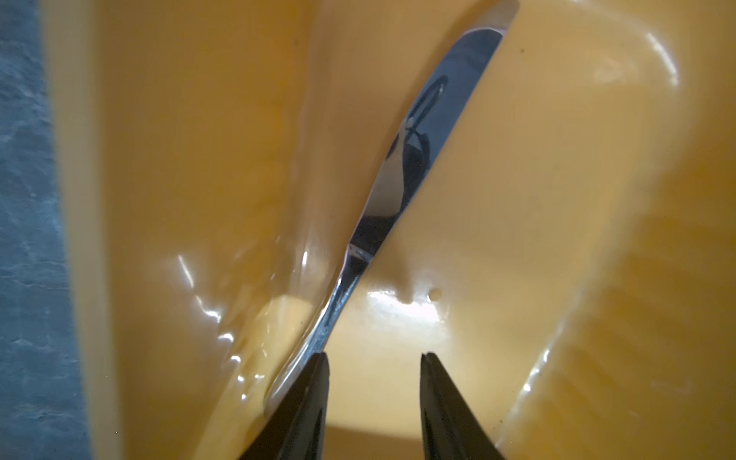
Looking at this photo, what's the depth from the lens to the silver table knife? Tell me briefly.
About 9.2cm from the camera.
